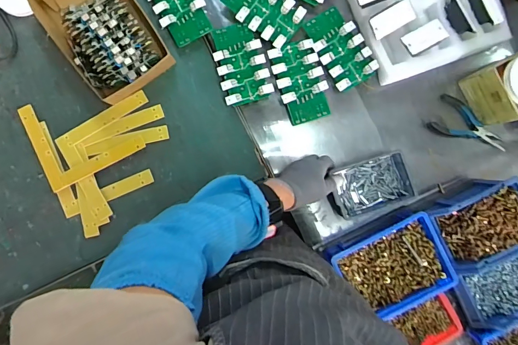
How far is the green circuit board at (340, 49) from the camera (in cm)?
72.4
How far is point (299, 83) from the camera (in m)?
0.711
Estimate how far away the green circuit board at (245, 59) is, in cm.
72.9
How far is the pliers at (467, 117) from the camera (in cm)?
74.5
